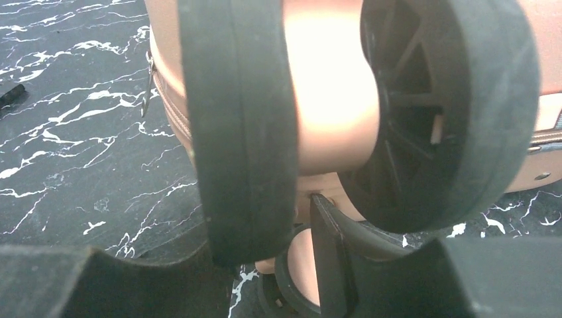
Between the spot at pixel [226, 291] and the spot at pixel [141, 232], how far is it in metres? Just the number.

0.139

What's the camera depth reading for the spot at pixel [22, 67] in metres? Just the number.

0.330

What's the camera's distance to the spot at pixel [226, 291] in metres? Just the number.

0.113

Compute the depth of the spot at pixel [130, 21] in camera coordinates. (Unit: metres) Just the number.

0.403

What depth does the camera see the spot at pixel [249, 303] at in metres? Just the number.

0.195

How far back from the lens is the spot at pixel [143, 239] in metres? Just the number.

0.218

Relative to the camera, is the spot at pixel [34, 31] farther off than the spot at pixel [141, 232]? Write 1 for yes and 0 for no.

1

